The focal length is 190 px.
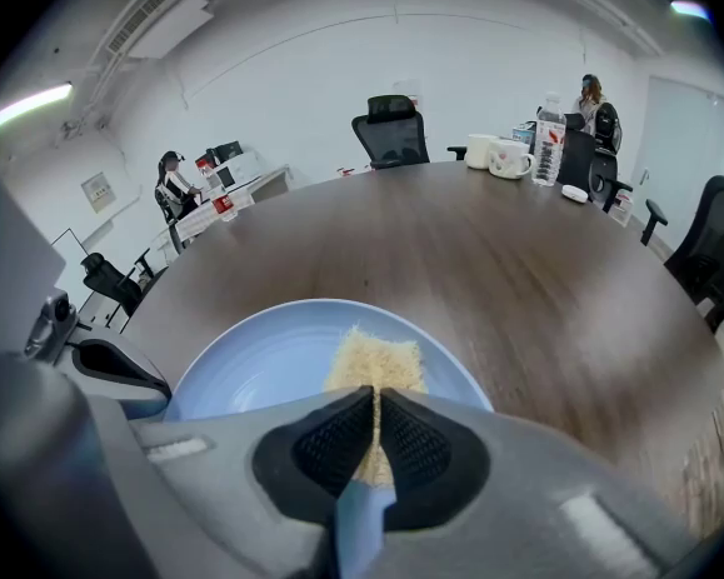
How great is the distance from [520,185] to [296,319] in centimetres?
55.1

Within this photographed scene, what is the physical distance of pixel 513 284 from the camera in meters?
0.166

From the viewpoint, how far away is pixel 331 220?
35.9 cm

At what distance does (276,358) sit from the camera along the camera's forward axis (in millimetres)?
158

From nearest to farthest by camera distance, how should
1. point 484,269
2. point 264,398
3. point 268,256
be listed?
point 264,398, point 484,269, point 268,256

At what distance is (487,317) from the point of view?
15.0cm

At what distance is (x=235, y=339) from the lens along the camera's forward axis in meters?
0.156

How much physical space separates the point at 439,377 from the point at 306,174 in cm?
288.6

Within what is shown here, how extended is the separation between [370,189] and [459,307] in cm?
39.9

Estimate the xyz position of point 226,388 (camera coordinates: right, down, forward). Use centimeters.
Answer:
(-12.5, 8.9, 14.2)

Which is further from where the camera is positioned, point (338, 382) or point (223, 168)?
point (223, 168)

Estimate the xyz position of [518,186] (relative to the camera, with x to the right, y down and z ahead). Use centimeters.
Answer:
(36.8, -24.7, 34.0)

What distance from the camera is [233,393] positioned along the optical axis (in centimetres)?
14.1

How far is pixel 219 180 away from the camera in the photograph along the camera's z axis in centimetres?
55.1

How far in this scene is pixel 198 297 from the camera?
290mm

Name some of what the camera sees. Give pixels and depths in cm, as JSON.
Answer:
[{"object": "round pale-blue plate", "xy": [258, 362], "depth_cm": 15.8}, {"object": "yellow rectangular sponge", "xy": [375, 362], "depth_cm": 12.6}]

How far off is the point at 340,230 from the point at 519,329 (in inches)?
11.33
